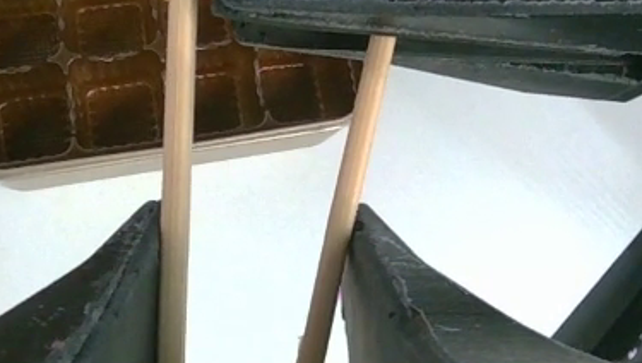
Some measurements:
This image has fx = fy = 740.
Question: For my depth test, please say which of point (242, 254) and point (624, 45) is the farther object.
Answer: Point (242, 254).

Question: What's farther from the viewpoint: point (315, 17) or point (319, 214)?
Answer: Point (319, 214).

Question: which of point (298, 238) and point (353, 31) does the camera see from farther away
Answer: Point (298, 238).

